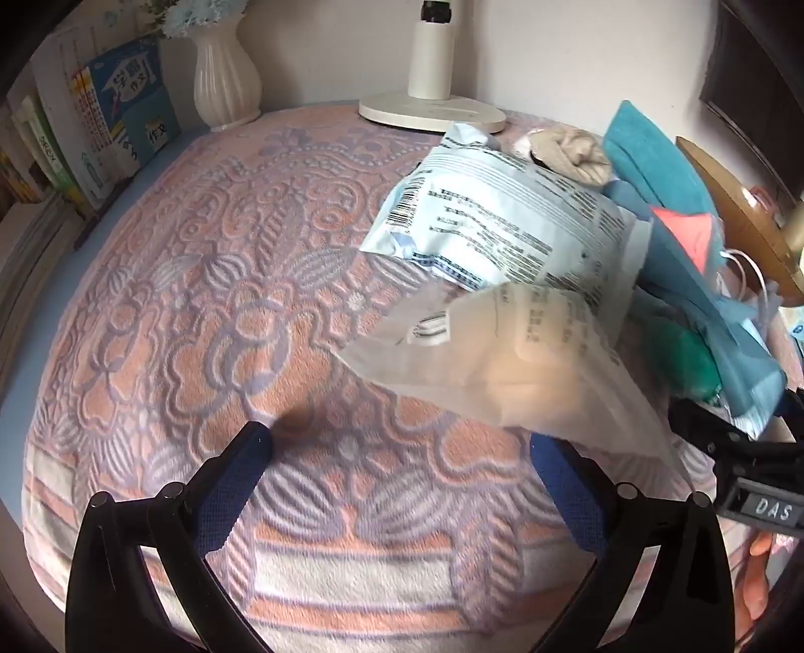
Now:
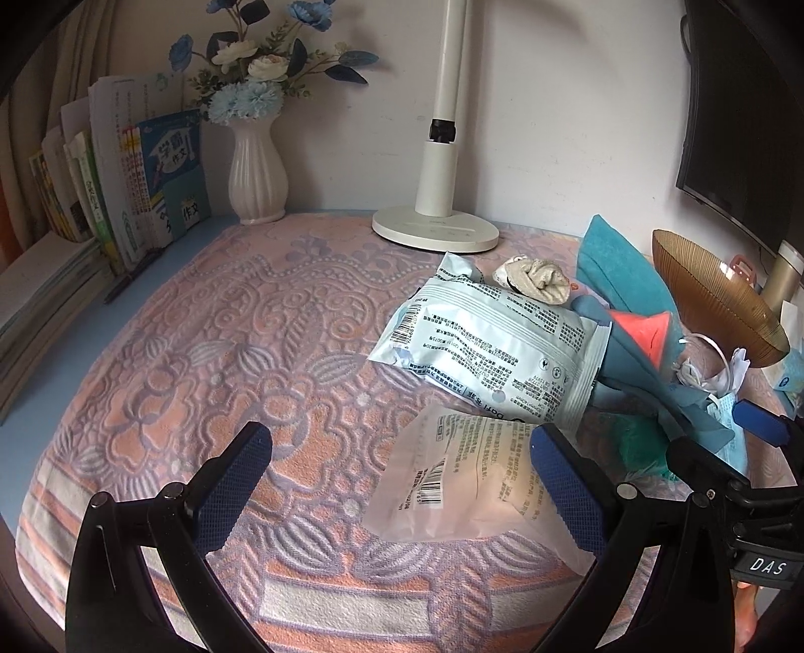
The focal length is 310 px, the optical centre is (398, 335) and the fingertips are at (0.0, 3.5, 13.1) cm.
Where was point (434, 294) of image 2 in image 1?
[441, 163]
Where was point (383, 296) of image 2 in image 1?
[375, 180]
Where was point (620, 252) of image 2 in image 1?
[654, 143]
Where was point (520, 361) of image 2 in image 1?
[555, 250]
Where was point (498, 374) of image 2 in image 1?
[527, 265]
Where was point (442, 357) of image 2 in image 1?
[454, 244]
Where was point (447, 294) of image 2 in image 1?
[459, 163]
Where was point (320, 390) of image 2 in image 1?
[302, 295]
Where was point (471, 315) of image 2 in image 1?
[491, 189]
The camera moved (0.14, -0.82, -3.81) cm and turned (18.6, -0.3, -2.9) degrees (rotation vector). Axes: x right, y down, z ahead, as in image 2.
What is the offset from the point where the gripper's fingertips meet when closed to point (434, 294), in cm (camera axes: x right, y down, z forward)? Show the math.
Match in image 1: (441, 163)
Lens distortion: too large to triangulate
Estimated depth ≈ 17.2 cm
Right of the camera = (x - centre x) * depth / focal length = (434 - 398) * 17.2 / 310 = 2.0 cm
Down from the camera = (y - centre y) * depth / focal length = (294 - 335) * 17.2 / 310 = -2.3 cm
Offset = (right, down, depth) - fingertips = (2.0, -2.3, 17.2) - (0.0, 3.5, 13.1) = (2.0, -5.8, 4.1) cm
Is that point where the fingertips would close? no
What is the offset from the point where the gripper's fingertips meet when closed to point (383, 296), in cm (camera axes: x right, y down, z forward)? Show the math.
Match in image 1: (375, 180)
Lens distortion: small
Corrected for the turn = (375, 180) rotated by (-18.6, 0.3, 2.9) degrees = (384, 291)
Parallax in y = 291 - 296 = -5 px, too small to triangulate
Estimated depth ≈ 25.4 cm
Right of the camera = (x - centre x) * depth / focal length = (383 - 398) * 25.4 / 310 = -1.2 cm
Down from the camera = (y - centre y) * depth / focal length = (296 - 335) * 25.4 / 310 = -3.2 cm
Offset = (right, down, depth) - fingertips = (-1.2, -3.2, 25.4) - (0.0, 3.5, 13.1) = (-1.2, -6.7, 12.3) cm
Is that point where the fingertips would close? no
